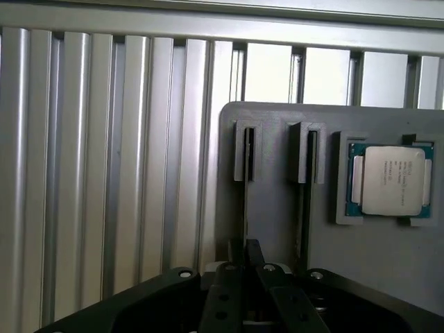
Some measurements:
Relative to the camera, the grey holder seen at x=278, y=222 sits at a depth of 6.9 in.
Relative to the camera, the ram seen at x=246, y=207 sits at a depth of 6.8 in.
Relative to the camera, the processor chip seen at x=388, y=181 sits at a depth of 6.4 in.
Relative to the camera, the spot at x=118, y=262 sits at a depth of 7.2 in.
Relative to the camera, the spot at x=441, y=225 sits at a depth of 7.0 in.
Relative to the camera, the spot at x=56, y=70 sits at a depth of 7.2 in.
